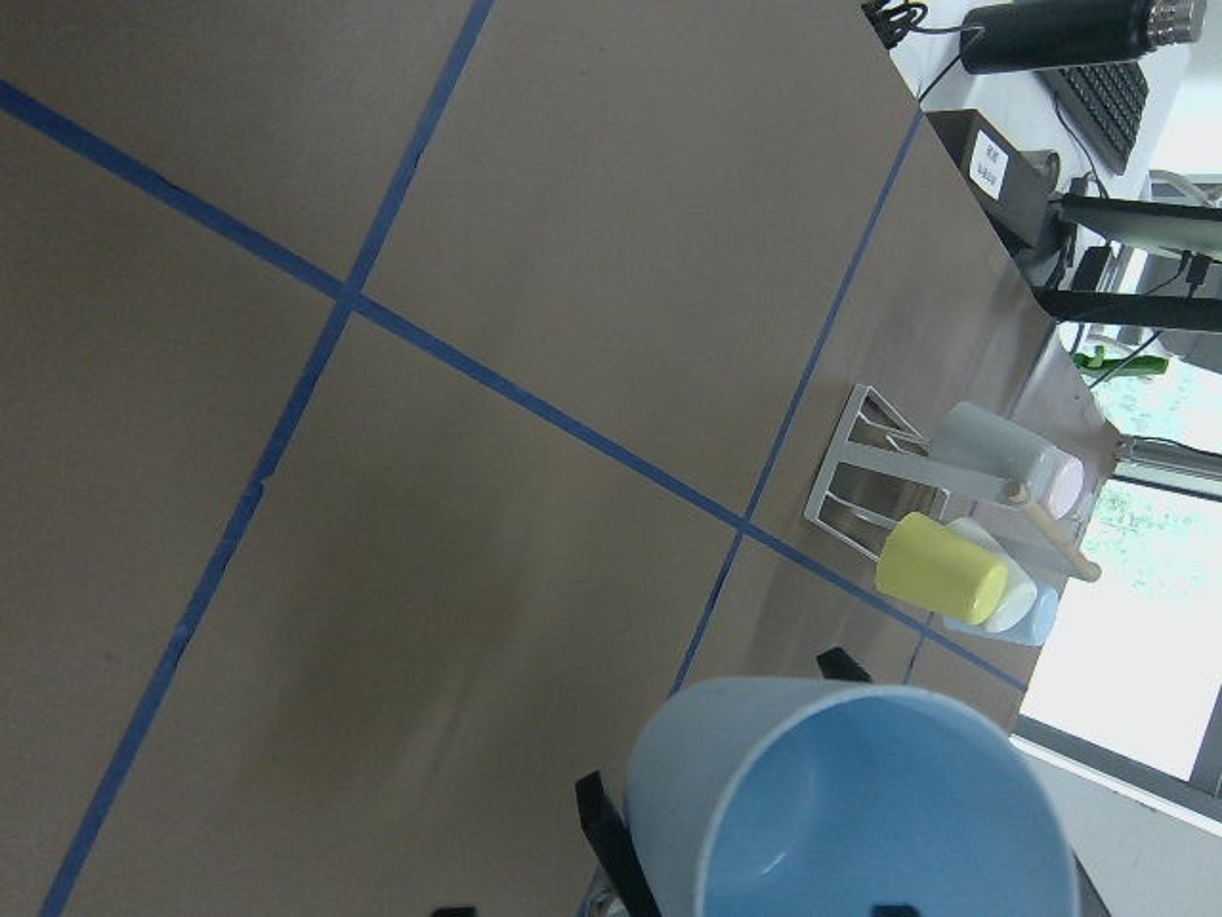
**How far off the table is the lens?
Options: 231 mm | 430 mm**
430 mm

